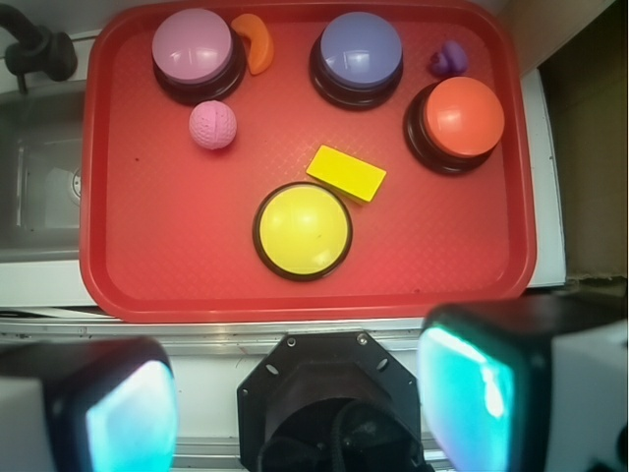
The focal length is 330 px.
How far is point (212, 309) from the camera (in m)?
0.29
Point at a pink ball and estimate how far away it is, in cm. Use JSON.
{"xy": [213, 124], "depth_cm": 27.0}
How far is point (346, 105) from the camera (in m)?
0.30
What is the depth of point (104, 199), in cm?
29.3
